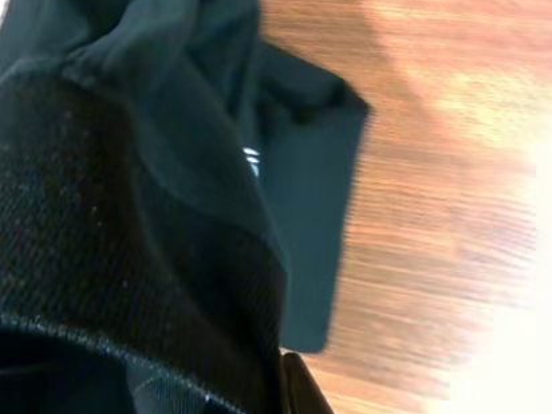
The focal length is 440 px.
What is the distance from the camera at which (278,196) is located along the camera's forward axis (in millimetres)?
245

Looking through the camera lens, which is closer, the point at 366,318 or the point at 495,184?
the point at 495,184

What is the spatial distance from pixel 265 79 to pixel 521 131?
0.14 metres

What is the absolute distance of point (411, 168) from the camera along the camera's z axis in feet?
0.77

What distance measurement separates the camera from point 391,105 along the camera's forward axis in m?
0.23

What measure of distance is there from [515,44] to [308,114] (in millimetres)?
107

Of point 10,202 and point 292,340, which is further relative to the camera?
point 292,340

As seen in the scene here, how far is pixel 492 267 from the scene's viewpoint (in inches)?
9.30

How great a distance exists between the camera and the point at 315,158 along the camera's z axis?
237 millimetres

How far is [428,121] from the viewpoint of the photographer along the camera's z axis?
0.748 feet

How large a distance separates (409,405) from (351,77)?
0.643 feet

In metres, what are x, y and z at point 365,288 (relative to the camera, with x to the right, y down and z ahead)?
(0.052, 0.047, 0.252)

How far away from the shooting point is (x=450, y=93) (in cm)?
22.3

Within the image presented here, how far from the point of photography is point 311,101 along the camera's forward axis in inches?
9.18

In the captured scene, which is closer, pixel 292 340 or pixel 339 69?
pixel 339 69

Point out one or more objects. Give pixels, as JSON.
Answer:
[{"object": "shirt", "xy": [119, 241]}]

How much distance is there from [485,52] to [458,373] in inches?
6.98

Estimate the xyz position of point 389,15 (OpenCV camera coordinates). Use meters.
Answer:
(0.058, -0.098, 0.222)
